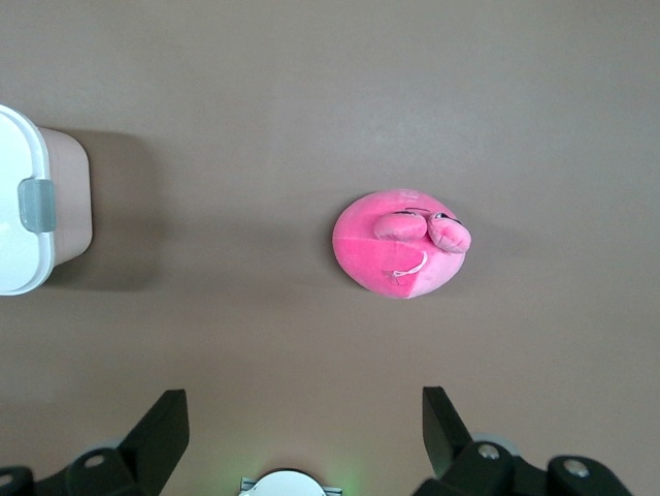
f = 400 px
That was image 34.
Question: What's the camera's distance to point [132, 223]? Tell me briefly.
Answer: Estimated at 0.64m.

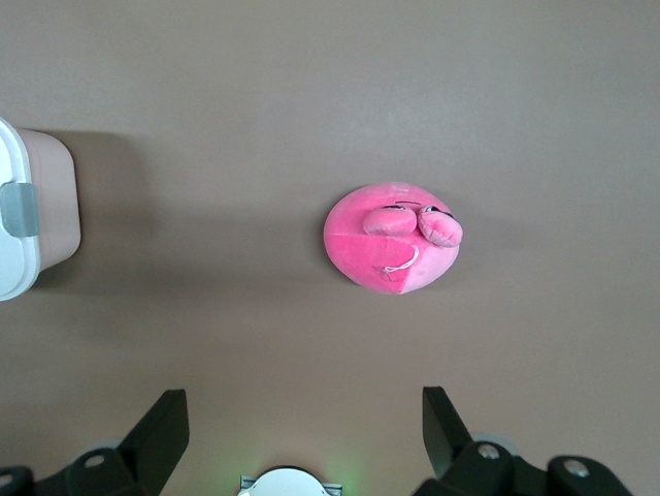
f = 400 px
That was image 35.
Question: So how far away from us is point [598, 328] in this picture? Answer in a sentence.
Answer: The depth is 0.66m.

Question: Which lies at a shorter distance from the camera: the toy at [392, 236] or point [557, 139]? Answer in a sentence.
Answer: The toy at [392, 236] is closest.

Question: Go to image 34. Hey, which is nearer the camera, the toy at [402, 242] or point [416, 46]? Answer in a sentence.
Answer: The toy at [402, 242] is closer to the camera.

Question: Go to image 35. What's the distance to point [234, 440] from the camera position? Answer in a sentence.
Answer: Its depth is about 0.71m.

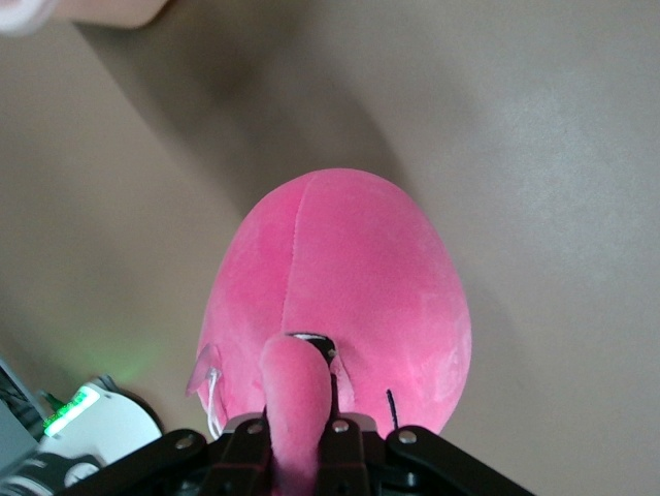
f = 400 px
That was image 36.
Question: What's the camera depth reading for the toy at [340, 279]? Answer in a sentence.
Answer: The toy at [340, 279] sits about 0.18m away.

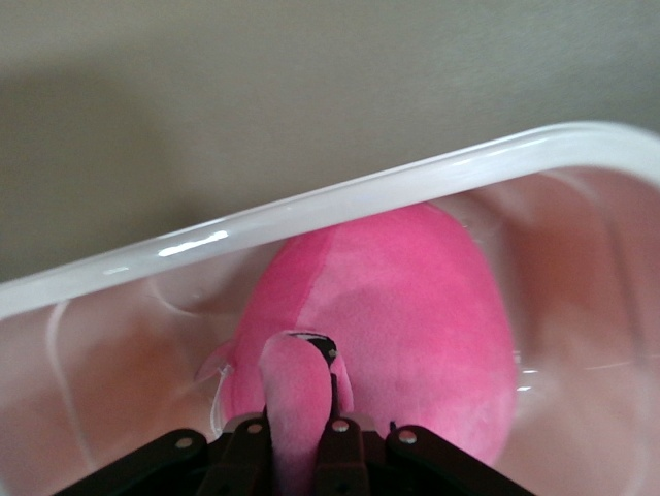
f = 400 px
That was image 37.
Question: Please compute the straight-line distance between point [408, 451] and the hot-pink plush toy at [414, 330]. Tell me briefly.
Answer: Around 0.07m.

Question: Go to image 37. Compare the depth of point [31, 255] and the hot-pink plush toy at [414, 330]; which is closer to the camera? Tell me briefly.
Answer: The hot-pink plush toy at [414, 330], I think.

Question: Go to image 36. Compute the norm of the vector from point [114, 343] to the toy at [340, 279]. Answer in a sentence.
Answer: I get 0.52m.

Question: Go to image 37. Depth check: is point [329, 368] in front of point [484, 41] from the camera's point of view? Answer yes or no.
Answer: Yes

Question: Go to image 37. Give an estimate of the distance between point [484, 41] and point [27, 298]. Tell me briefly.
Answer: Best guess: 0.27m.

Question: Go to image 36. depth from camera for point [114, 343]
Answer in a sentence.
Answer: The camera is 0.57m from point [114, 343].

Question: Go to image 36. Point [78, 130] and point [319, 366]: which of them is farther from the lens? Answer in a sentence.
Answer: Point [78, 130] is deeper.

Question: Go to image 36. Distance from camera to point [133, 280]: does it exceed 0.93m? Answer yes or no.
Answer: No

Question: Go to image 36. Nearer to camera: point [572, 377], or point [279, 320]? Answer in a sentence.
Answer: Pretty sure it's point [279, 320].

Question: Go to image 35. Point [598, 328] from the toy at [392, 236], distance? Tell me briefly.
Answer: About 0.44m.

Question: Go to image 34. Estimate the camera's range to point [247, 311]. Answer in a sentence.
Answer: It's 0.67m away.

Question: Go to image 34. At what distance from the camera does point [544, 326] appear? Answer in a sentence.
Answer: It's about 0.66m away.

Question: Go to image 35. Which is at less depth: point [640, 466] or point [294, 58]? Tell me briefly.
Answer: point [294, 58]

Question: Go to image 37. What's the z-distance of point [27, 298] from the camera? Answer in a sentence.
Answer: Its depth is about 0.16m.

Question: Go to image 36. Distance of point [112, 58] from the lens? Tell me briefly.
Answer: 0.43m from the camera.

